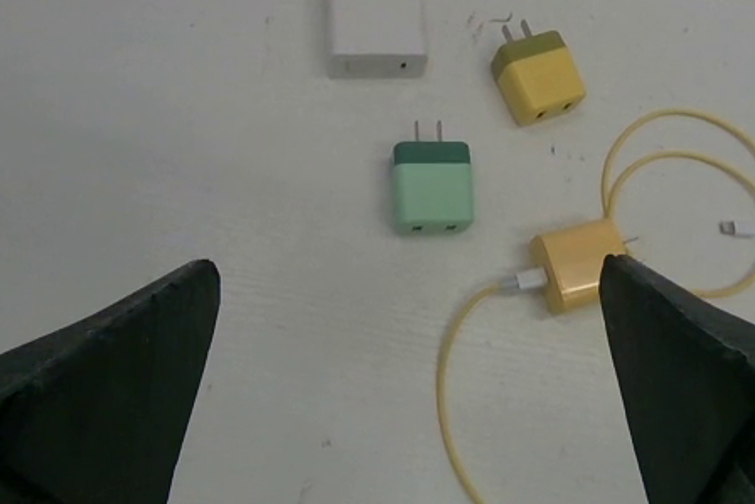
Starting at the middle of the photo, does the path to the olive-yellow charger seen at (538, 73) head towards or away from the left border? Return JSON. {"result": "away from"}
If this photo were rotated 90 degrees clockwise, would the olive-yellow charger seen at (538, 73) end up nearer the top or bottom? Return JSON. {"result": "bottom"}
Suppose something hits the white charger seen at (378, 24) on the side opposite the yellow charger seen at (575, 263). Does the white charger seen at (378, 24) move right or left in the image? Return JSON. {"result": "right"}
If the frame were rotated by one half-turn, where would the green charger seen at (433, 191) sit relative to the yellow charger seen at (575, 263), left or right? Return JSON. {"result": "right"}
